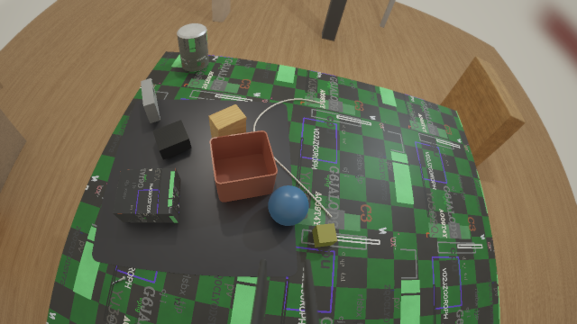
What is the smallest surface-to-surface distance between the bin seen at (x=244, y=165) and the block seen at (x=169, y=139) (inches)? 2 inches
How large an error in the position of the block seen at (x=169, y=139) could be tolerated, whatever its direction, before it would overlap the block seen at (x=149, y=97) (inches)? 2 inches
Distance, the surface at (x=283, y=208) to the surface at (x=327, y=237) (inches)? 4 inches
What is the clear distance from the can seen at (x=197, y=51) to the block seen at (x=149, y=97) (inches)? 4 inches
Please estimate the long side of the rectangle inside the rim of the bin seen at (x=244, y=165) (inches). 4 inches
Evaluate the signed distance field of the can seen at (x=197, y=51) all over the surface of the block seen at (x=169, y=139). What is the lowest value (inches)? 7 inches
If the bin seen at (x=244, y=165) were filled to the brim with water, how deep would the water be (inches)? 3 inches
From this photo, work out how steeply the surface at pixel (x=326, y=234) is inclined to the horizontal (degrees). 0°
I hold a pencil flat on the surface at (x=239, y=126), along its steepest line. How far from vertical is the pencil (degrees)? 0°
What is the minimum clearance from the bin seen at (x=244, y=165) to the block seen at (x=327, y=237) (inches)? 4 inches
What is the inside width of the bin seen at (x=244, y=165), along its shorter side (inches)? 3 inches
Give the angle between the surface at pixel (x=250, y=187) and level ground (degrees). 90°
